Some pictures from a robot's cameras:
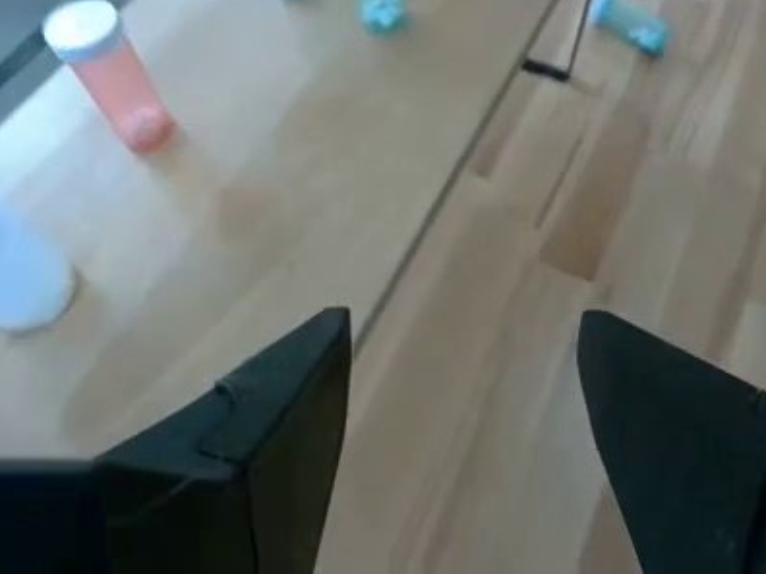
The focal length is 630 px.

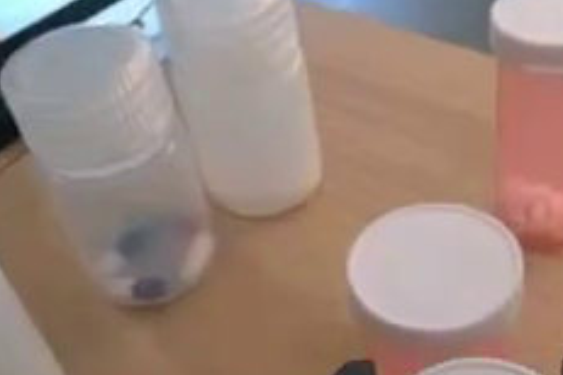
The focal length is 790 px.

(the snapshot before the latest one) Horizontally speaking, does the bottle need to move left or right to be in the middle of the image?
Right
